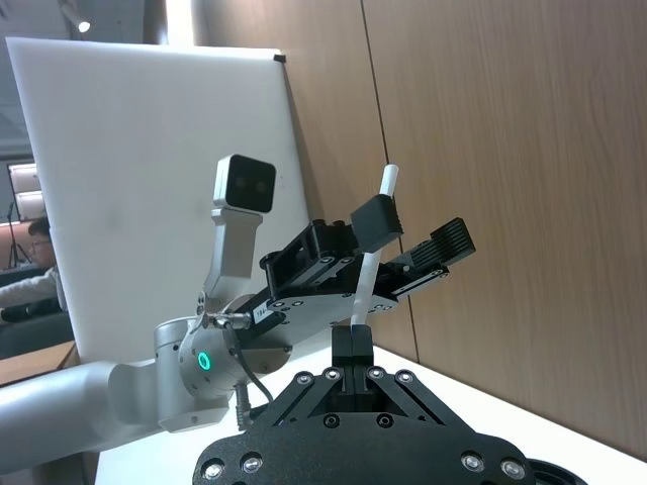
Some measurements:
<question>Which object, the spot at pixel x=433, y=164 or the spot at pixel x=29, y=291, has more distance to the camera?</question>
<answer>spot at pixel x=29, y=291</answer>
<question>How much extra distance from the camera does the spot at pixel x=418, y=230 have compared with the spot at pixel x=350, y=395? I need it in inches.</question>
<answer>19.0</answer>
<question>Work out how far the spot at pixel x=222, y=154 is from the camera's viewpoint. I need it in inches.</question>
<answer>33.9</answer>
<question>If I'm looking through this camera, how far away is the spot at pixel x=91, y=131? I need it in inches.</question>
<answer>29.2</answer>
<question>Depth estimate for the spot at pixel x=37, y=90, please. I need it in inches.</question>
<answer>27.7</answer>
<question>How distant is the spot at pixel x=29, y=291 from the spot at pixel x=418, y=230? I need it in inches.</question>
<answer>93.4</answer>
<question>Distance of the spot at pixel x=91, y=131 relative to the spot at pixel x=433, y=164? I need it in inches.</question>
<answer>24.7</answer>
